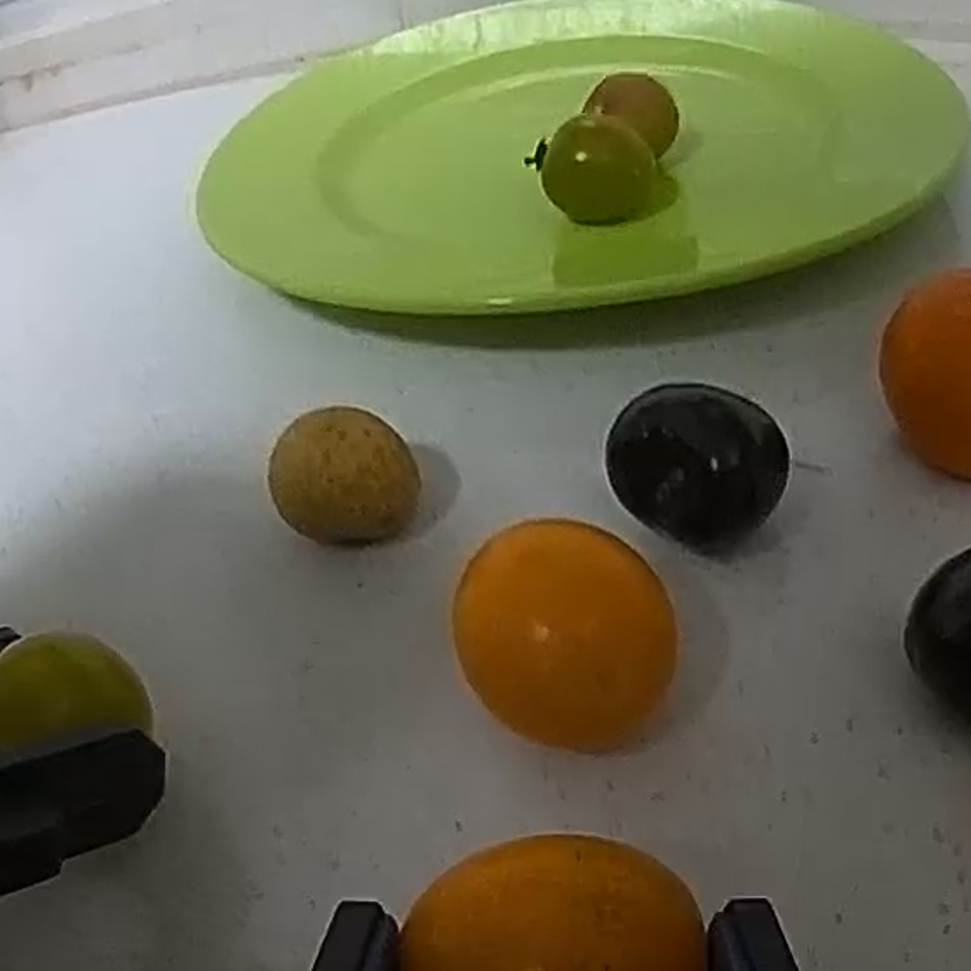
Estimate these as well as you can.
Which is closer to the camera if you compare the smaller yellow-orange citrus and the orange citrus fruit?

orange citrus fruit

Do you know how wide the smaller yellow-orange citrus is (centimeters)? Digits only.

3

